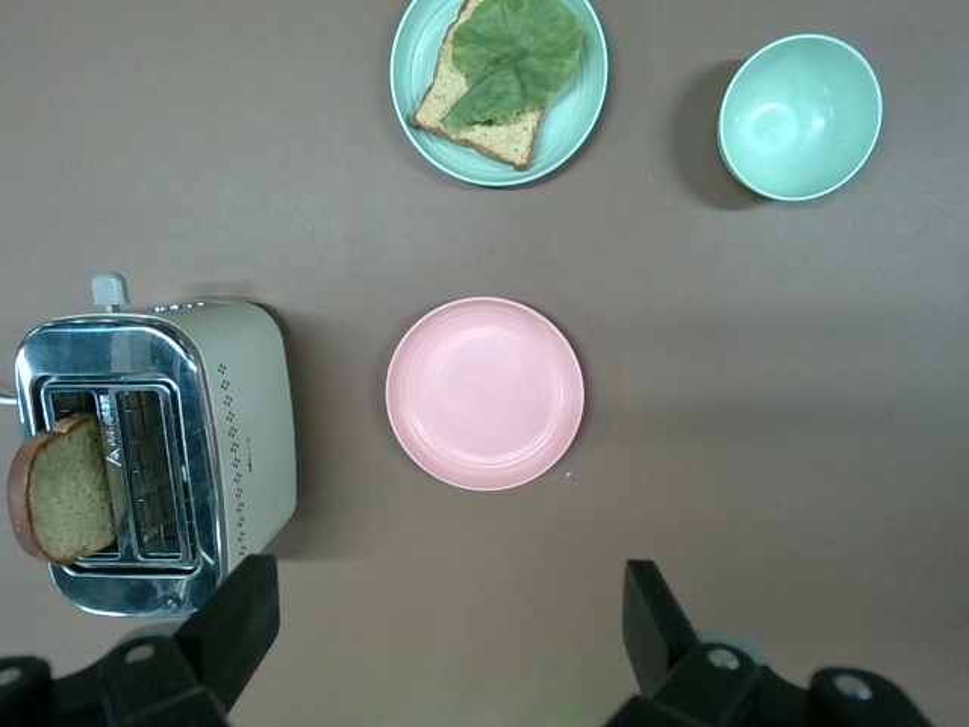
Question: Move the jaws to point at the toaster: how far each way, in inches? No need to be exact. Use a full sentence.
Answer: Relative to where the gripper currently aims, the toaster lies 9 inches left and 1 inch up.

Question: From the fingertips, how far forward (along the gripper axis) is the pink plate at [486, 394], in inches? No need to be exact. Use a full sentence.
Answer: Ignoring sideways offset, the pink plate is ahead of the fingertips along the tool axis by 18 inches.

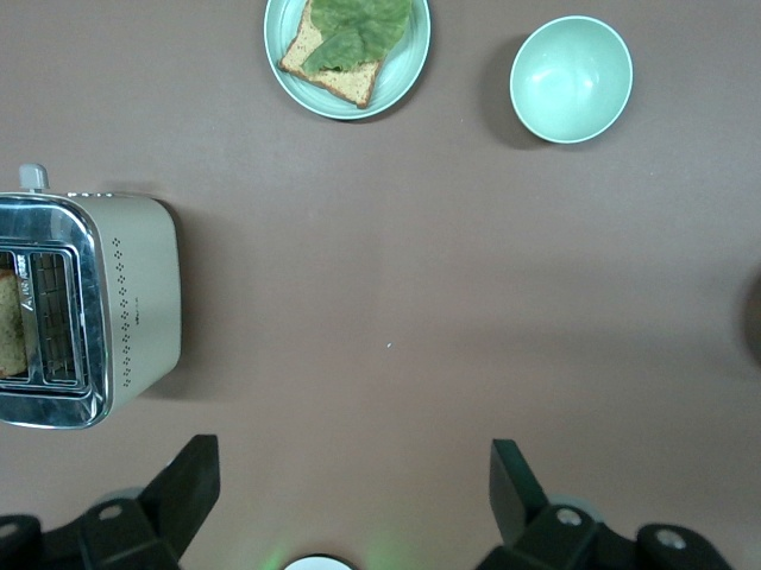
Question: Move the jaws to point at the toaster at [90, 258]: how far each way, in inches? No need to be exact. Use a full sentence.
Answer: Relative to where the gripper currently aims, the toaster lies 11 inches left and 3 inches up.

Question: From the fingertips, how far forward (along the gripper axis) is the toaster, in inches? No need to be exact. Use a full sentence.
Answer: Ignoring sideways offset, the toaster is ahead of the fingertips along the tool axis by 12 inches.

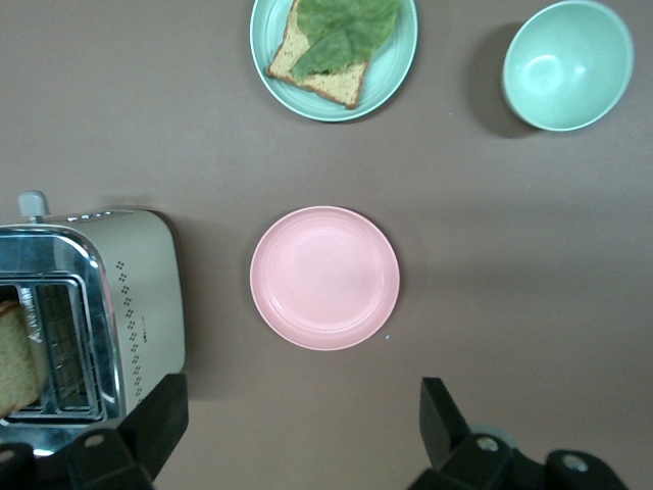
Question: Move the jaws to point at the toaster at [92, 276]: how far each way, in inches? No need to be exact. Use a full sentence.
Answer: Relative to where the gripper currently aims, the toaster lies 9 inches left and 1 inch up.

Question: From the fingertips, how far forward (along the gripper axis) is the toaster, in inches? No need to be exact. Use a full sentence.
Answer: Ignoring sideways offset, the toaster is ahead of the fingertips along the tool axis by 8 inches.

